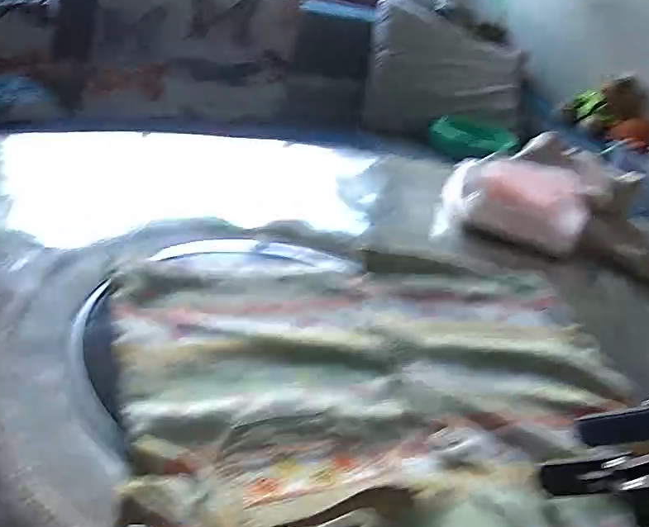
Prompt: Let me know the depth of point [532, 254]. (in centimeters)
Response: 56.5 centimeters

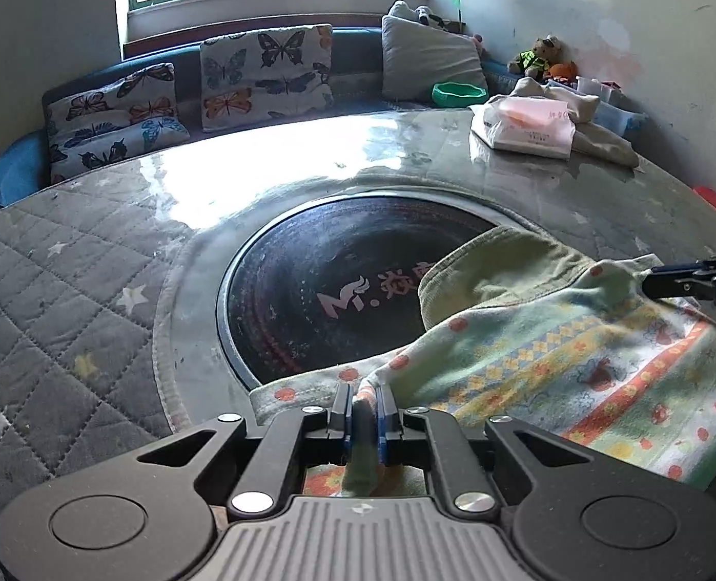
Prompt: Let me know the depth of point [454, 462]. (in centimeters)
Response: 7.3 centimeters

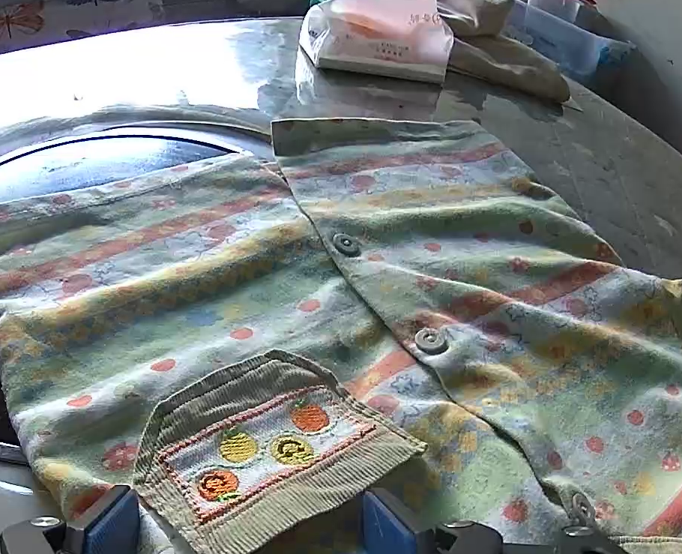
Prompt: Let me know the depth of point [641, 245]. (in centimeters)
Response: 35.0 centimeters

